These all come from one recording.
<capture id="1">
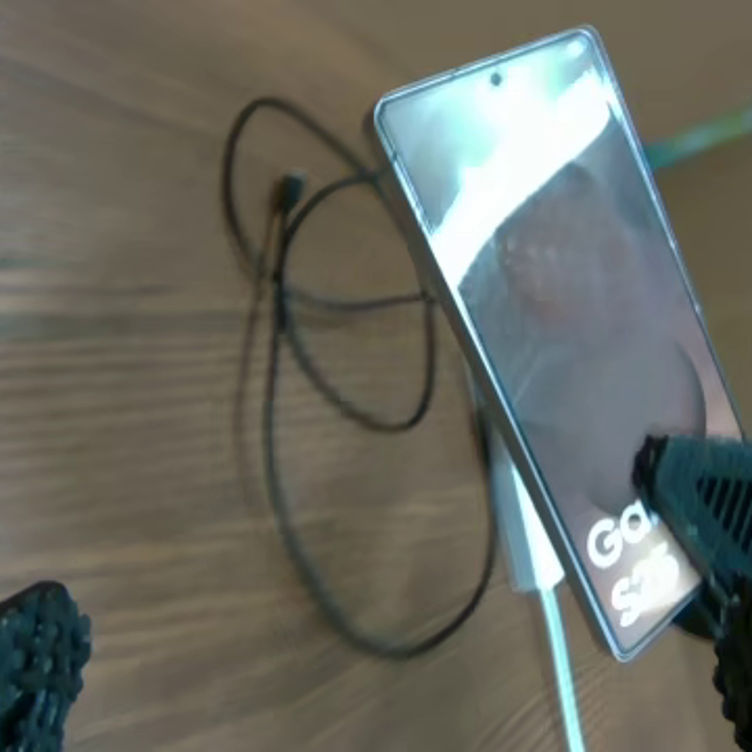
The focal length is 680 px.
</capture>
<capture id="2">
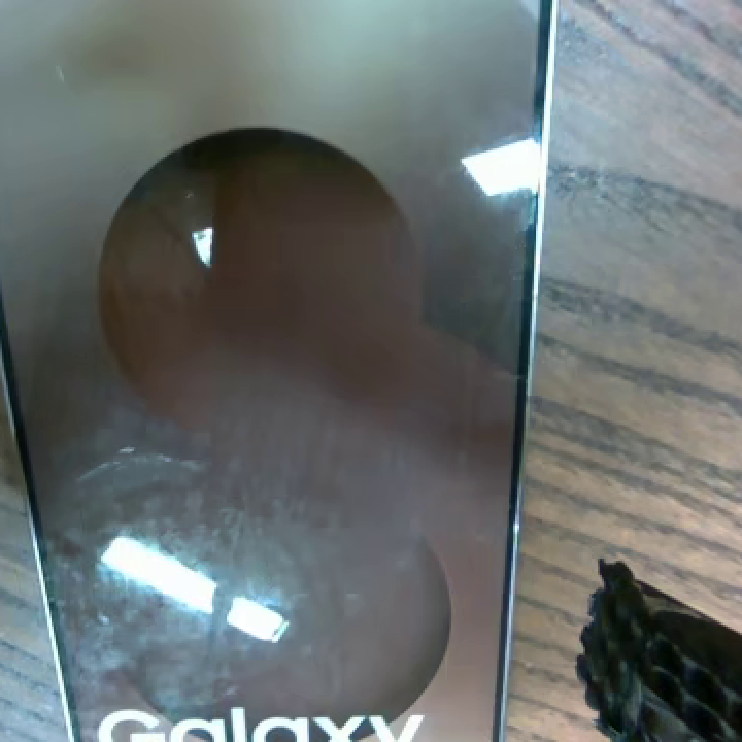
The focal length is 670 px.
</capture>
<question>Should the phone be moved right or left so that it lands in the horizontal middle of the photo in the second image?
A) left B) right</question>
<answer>B</answer>
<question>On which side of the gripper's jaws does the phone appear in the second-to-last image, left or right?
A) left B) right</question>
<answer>B</answer>
